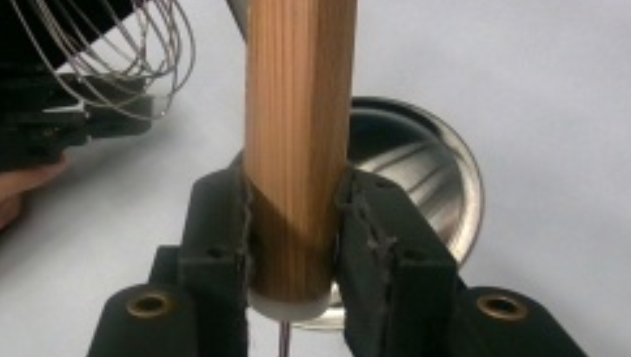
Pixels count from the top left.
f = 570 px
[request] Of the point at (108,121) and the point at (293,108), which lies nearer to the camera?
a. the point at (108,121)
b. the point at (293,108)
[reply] b.
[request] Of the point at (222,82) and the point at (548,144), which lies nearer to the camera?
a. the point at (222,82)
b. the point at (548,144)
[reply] b.
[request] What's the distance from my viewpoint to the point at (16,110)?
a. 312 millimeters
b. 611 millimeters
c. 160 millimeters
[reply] a.
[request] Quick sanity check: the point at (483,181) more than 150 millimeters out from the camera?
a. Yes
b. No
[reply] a.
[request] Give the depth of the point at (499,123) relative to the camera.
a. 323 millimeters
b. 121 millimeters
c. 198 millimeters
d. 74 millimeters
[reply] a.
